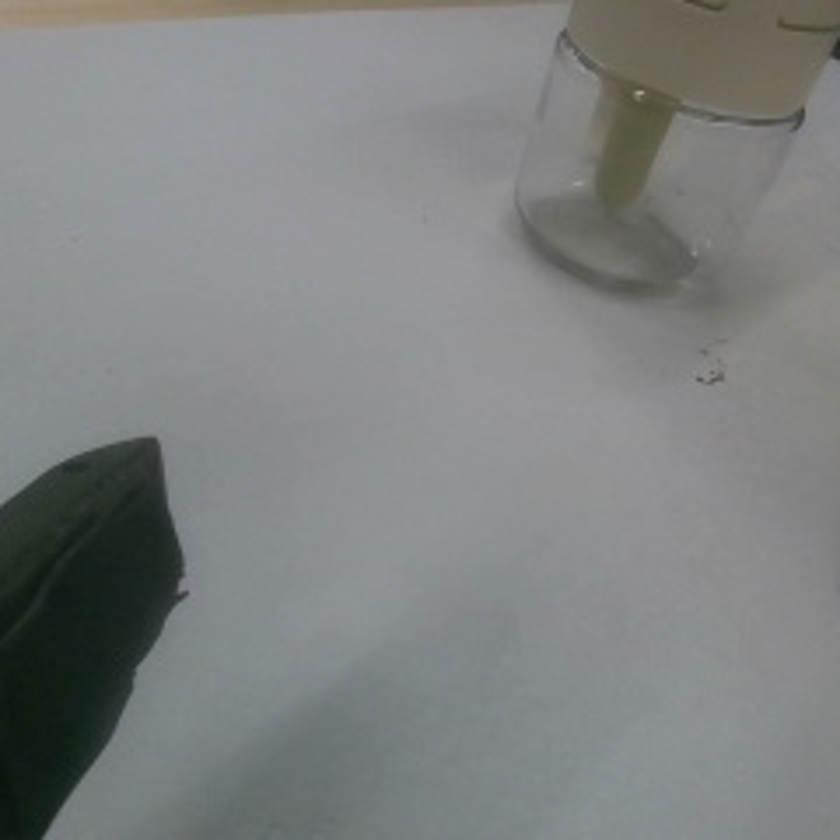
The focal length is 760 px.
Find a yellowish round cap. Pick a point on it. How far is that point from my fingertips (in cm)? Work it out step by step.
Where the fingertips would meet: at (499, 471), depth ≈ 11.4 cm
Yellowish round cap: at (729, 54), depth ≈ 20.8 cm
Forward = object depth - fingertip depth = 20.8 - 11.4 = 9.4 cm
Right of the fingertips ≈ 7.2 cm
Down from the fingertips ≈ -10.9 cm
Distance = √(forward² + right² + down²) = √(9.4² + 7.2² + (-10.9)²) = 16.1 cm
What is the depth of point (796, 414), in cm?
24.4
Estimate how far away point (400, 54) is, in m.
0.39
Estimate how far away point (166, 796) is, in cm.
13.0
